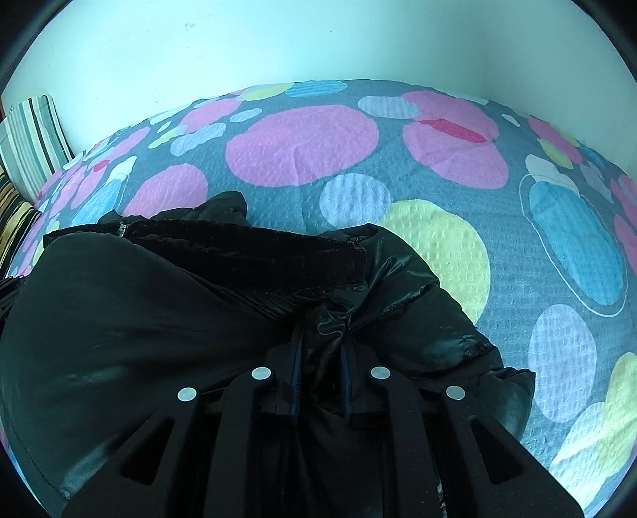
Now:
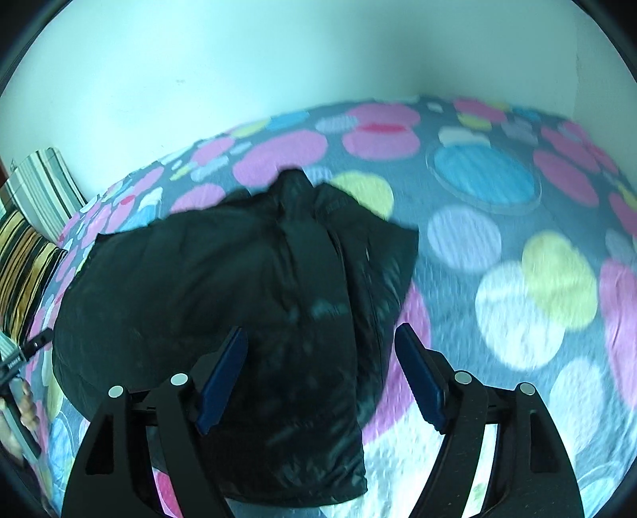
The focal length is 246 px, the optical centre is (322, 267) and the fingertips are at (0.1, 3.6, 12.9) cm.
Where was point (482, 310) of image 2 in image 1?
[555, 474]
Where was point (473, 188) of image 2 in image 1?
[577, 270]
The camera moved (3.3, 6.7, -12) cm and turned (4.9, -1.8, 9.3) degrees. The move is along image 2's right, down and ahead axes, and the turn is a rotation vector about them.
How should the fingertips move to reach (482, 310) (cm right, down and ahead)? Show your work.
Same point in image 1: (555, 474)
Lens distortion: too large to triangulate
Depth ≈ 15.2 cm
Right of the camera ≈ 11.8 cm
Down from the camera ≈ 3.2 cm
From the fingertips = (right, down, depth) − fingertips = (11.8, 3.2, 15.2) − (0.1, 3.6, 12.9) = (11.7, -0.4, 2.3) cm
Between the fingers? no
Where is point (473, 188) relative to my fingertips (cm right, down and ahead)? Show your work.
Same point in image 1: (577, 270)
Lens distortion: too large to triangulate
Depth ≈ 22.8 cm
Right of the camera ≈ 16.9 cm
Down from the camera ≈ -8.9 cm
From the fingertips = (right, down, depth) − fingertips = (16.9, -8.9, 22.8) − (0.1, 3.6, 12.9) = (16.8, -12.5, 9.9) cm
Between the fingers? no
